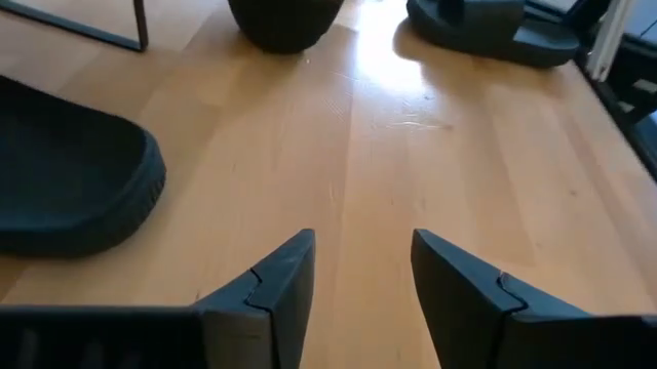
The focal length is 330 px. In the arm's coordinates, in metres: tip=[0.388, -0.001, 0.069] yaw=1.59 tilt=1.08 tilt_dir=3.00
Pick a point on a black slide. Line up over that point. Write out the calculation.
Black slide: at (83, 170)
Going straight down, the gripper lands at: (312, 318)
Error right in the image ≈ -0.121 m
Error up in the image ≈ 0.054 m
Image right, in the arm's axes = (cos(yaw), sin(yaw)) = (cos(1.59), sin(1.59)) = (-0.019, 1.000)
Image up, in the arm's axes = (-sin(yaw), cos(yaw)) = (-1.000, -0.019)
Move = error right × image right + error up × image up = -0.121 × (-0.019, 1.000) + 0.054 × (-1.000, -0.019) = (-0.052, -0.122) m
Target = tip + move = (0.388, -0.001) + (-0.052, -0.122) = (0.336, -0.123) m
Length of the move = √((-0.052)² + (-0.122)²) = 0.133 m
Lined up to begin with (within 0.02 m)? 0.133 ≥ 0.02, so no
